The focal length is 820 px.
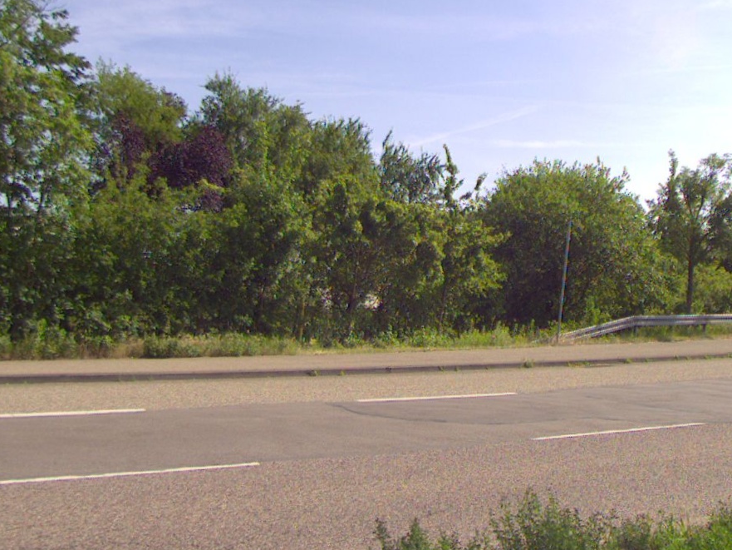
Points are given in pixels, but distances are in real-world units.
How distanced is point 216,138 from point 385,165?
12.1 m

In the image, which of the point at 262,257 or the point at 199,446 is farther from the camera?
the point at 262,257

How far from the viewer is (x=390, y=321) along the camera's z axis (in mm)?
26021

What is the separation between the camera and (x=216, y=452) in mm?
7175

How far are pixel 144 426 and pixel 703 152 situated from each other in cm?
2598

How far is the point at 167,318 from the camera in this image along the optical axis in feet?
58.1

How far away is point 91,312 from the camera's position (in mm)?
16457

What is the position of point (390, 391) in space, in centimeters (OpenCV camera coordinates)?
(38, 166, 1209)

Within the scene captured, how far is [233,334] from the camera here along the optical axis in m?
17.9

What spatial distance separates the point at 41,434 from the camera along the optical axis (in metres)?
7.70

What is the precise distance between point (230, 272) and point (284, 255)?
1.43 meters

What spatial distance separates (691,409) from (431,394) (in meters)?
3.53

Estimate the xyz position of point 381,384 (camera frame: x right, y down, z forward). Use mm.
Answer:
(259, 1684, 13117)

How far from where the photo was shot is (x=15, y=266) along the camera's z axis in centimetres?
1637

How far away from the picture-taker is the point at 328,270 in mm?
23065

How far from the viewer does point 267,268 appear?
18903 mm

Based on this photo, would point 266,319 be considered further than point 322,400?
Yes

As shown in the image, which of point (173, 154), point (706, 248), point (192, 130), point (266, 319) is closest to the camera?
point (266, 319)

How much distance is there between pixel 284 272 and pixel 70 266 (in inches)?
185

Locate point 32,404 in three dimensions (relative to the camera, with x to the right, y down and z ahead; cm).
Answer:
(-397, 149, 986)

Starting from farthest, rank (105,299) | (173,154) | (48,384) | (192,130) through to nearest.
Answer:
1. (192,130)
2. (173,154)
3. (105,299)
4. (48,384)

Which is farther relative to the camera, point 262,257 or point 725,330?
point 725,330

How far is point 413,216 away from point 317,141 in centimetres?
1350
